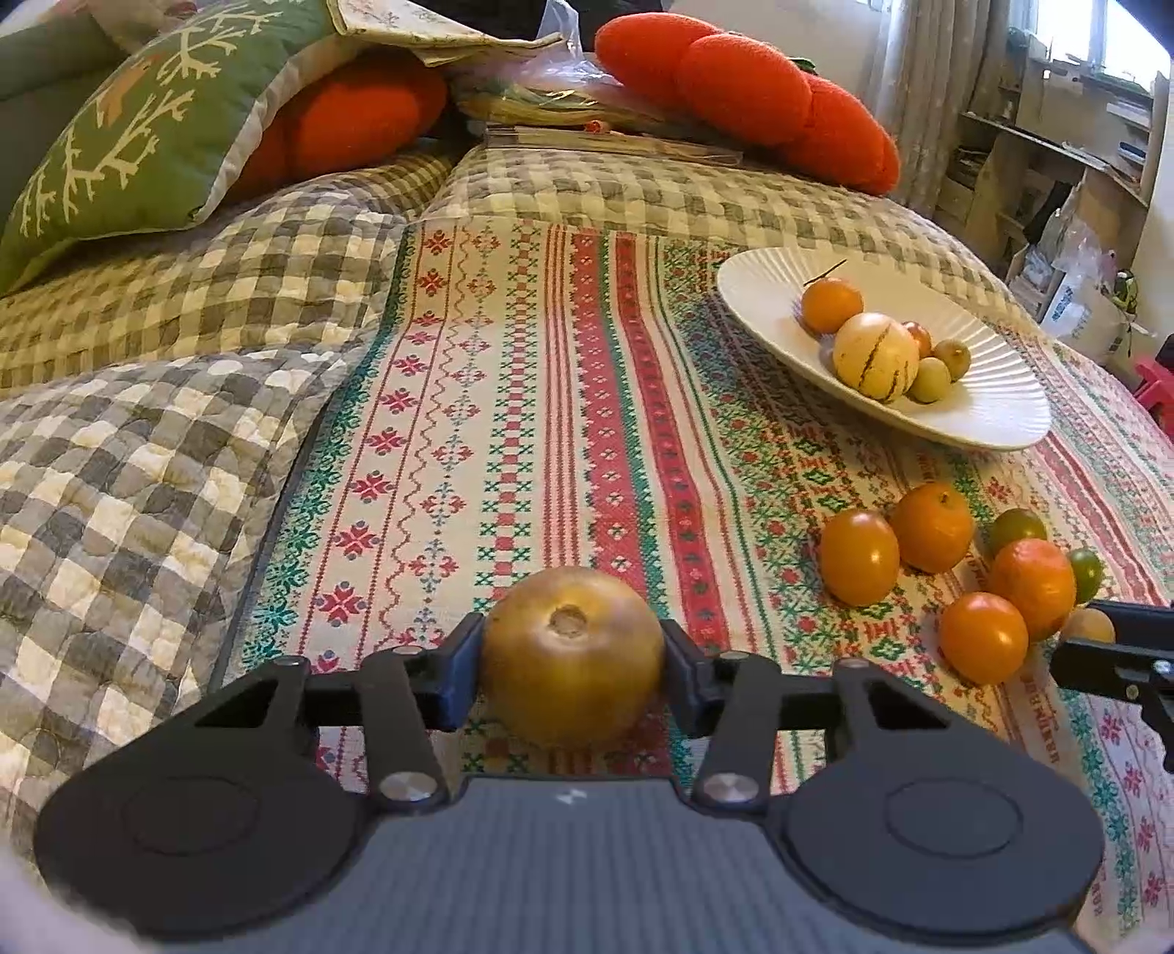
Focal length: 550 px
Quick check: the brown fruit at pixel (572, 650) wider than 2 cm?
yes
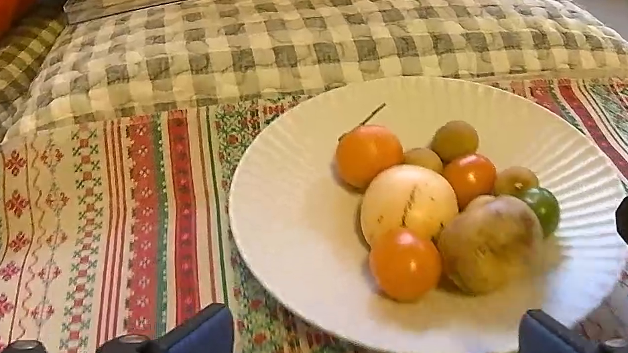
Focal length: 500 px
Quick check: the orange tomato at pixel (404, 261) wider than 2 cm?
yes
